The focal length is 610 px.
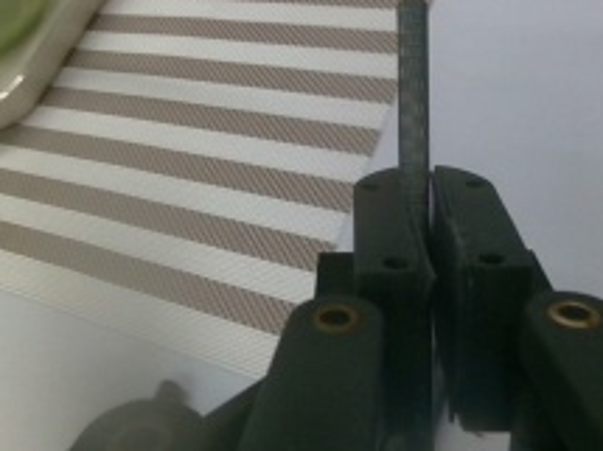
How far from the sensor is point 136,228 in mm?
238

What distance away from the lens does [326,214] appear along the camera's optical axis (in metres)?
0.209

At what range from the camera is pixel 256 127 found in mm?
237

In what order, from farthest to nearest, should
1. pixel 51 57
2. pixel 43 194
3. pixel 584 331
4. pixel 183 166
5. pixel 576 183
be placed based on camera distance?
1. pixel 51 57
2. pixel 43 194
3. pixel 183 166
4. pixel 576 183
5. pixel 584 331

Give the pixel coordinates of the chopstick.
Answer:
(413,88)

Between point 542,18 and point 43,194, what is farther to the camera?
point 43,194

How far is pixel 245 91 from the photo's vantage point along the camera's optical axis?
248 millimetres

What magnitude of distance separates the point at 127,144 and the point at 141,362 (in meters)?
0.095

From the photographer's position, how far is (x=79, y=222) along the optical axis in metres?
0.250

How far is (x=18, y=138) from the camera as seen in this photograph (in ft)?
0.942

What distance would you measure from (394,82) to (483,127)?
0.040m

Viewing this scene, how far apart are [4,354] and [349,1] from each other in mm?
190

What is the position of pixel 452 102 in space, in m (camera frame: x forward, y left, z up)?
(0.209, -0.054, 0.044)

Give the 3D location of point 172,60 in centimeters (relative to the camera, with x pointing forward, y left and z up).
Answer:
(27.3, 5.7, 7.4)

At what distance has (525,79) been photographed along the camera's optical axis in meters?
0.202

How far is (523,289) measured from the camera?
0.075 m

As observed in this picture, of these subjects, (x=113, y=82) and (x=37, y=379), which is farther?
(x=113, y=82)

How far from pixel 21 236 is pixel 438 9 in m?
0.191
